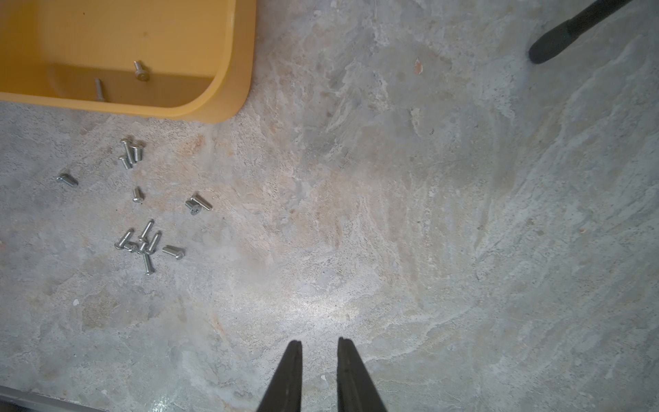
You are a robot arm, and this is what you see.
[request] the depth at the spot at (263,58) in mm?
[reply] approximately 222 millimeters
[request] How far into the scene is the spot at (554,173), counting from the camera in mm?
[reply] approximately 206 millimeters
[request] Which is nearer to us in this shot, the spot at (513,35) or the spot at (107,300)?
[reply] the spot at (513,35)
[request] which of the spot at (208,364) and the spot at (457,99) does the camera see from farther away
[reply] the spot at (208,364)
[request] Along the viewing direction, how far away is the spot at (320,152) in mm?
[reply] approximately 226 millimeters
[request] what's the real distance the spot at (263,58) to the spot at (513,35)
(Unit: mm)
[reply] approximately 221 millimeters
